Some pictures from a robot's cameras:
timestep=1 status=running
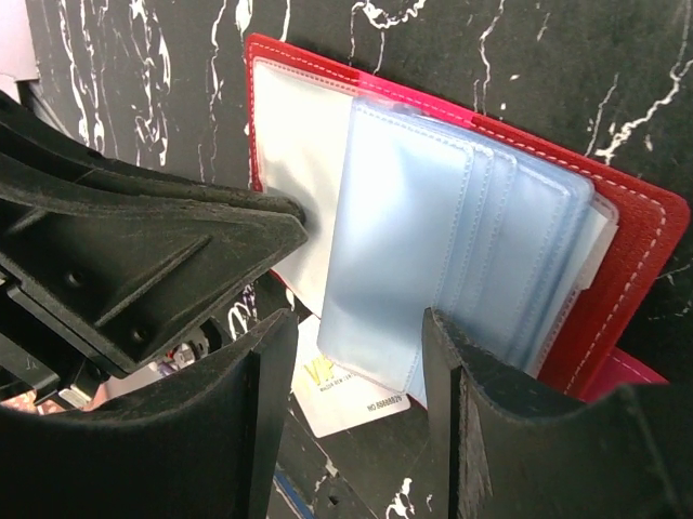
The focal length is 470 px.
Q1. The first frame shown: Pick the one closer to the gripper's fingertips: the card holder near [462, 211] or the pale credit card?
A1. card holder

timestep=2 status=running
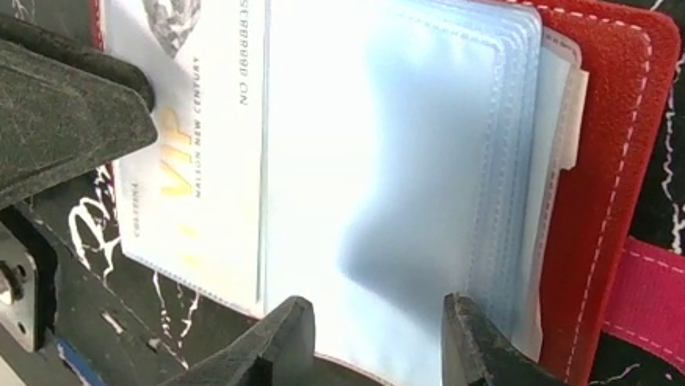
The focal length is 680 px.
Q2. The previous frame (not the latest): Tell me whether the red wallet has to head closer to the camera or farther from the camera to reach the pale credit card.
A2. farther

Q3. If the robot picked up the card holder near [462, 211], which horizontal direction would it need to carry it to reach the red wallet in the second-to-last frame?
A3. right

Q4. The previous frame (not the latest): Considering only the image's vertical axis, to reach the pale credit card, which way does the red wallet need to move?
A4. down

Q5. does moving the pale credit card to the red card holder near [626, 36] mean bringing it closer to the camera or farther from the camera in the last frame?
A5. closer

